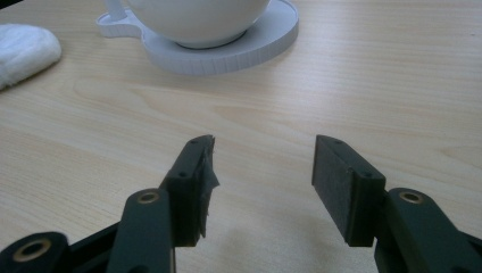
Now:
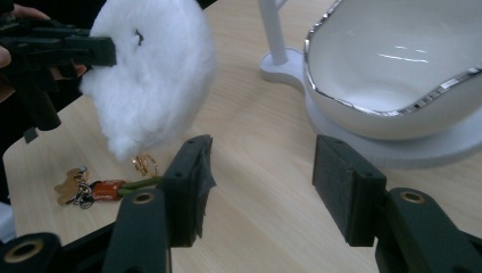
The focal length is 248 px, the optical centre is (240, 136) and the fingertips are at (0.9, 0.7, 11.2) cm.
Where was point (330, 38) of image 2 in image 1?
out of view
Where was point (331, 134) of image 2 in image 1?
[170, 56]
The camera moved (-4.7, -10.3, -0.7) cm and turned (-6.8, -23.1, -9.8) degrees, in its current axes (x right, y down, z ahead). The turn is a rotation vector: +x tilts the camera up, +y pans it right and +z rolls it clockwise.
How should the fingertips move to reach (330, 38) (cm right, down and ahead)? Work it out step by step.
In image 1: out of view, so can't triangulate
Depth by eye ≈ 22.3 cm
Right of the camera = (x - centre x) * depth / focal length = (330 - 240) * 22.3 / 248 = 8.1 cm
Down from the camera = (y - centre y) * depth / focal length = (38 - 136) * 22.3 / 248 = -8.8 cm
Offset = (right, down, depth) - fingertips = (8.1, -8.8, 22.3) - (0.9, 0.7, 11.2) = (7.2, -9.5, 11.1) cm
Between the fingers? no
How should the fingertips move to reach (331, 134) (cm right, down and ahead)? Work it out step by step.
In image 1: (170, 56)
Lens distortion: small
Corrected for the turn = (170, 56) rotated by (6.8, 23.1, 9.8) degrees = (288, 21)
Disparity in y = 21 - 134 = -113 px
Pixels from centre = 21 - 136 = -115 px
Depth = (focal length * move down - pixels from centre * move ahead) / disparity = (248 * (-10.3) - (-115) * (-0.7)) / (-113) = (-2554.4 - 80.5) / (-113) = -2634.9 / (-113) = 23.3 cm
Right of the camera = (x - centre x) * depth / focal length = (331 - 240) * 23.3 / 248 = 8.5 cm
Down from the camera = (y - centre y) * depth / focal length = (134 - 136) * 23.3 / 248 = -0.2 cm
Offset = (right, down, depth) - fingertips = (8.5, -0.2, 23.3) - (0.9, 0.7, 11.2) = (7.6, -0.9, 12.1) cm
Between the fingers? no
